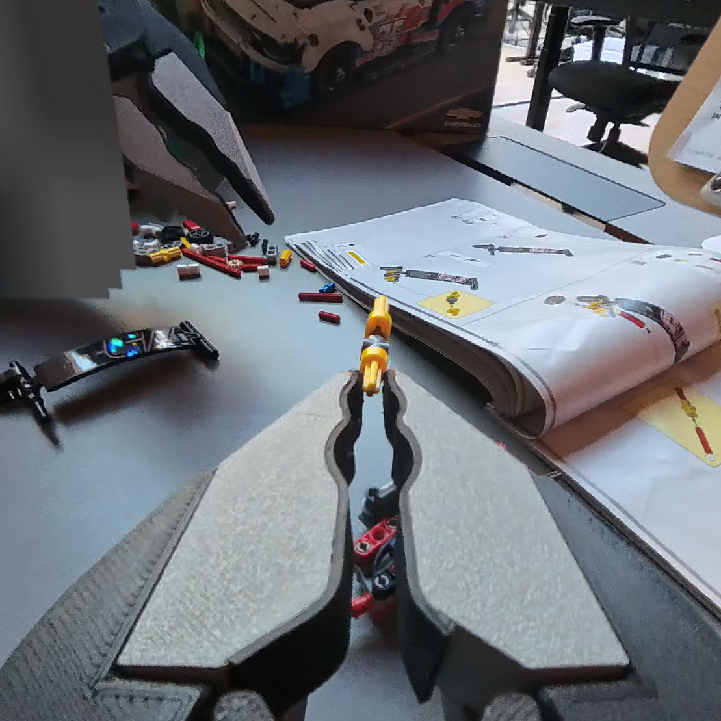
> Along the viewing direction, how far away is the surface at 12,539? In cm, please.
22.3 cm
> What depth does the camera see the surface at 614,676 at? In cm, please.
5.8 cm
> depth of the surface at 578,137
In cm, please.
282.0 cm
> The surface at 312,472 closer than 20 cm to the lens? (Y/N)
Y
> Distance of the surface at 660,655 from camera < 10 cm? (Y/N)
Y
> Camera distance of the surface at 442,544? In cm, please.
7.8 cm
